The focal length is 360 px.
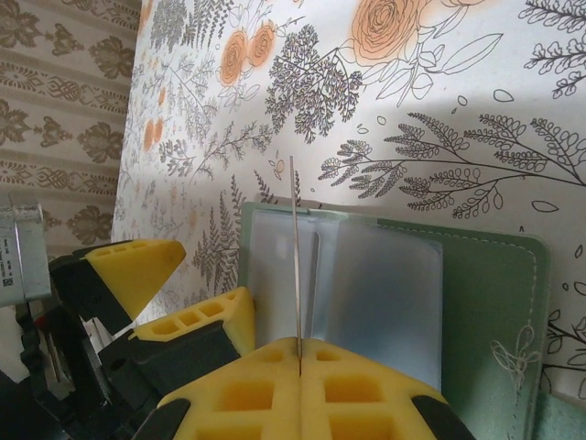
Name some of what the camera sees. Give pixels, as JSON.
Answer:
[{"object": "credit card", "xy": [295, 237]}]

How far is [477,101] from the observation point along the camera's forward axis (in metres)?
0.12

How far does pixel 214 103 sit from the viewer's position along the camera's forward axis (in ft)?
0.94

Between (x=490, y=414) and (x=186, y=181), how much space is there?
0.28 metres

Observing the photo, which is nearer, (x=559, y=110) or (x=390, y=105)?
(x=559, y=110)

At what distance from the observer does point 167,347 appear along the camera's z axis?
0.467 ft

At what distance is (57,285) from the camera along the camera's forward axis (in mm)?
215

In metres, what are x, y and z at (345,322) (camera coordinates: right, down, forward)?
(0.021, 0.042, 0.148)

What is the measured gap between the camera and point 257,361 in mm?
77

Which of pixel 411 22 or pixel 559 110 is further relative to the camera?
pixel 411 22

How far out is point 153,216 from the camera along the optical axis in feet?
1.28

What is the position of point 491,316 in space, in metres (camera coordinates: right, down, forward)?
(0.059, 0.029, 0.107)

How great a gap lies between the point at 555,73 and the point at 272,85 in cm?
15.3

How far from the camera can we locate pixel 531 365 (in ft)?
0.32

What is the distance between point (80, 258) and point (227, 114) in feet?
0.46

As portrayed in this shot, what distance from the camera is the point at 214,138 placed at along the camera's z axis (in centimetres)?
27.9

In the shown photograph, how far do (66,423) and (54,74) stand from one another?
0.58 meters

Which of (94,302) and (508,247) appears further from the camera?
(94,302)
